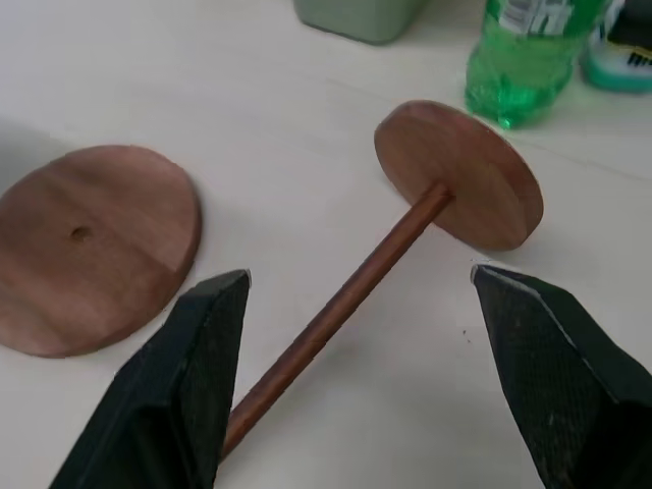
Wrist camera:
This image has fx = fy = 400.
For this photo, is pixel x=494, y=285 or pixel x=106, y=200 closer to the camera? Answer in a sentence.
Between pixel x=494, y=285 and pixel x=106, y=200, the lens is nearest to pixel x=494, y=285.

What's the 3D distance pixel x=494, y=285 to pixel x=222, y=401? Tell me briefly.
The 3D distance between pixel x=494, y=285 and pixel x=222, y=401 comes to 64 millimeters.

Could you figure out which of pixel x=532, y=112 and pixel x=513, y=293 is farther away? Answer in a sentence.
Of pixel x=532, y=112 and pixel x=513, y=293, the more remote from the camera is pixel x=532, y=112.

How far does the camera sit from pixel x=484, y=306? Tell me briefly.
The picture puts pixel x=484, y=306 at a depth of 98 millimeters.

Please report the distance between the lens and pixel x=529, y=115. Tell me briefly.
The z-distance from the camera to pixel x=529, y=115 is 265 millimeters.

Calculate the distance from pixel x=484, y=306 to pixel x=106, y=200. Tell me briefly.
The Euclidean distance from pixel x=484, y=306 to pixel x=106, y=200 measures 232 millimeters.

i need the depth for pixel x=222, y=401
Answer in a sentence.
Relative to the camera, pixel x=222, y=401 sits at a depth of 77 millimeters.

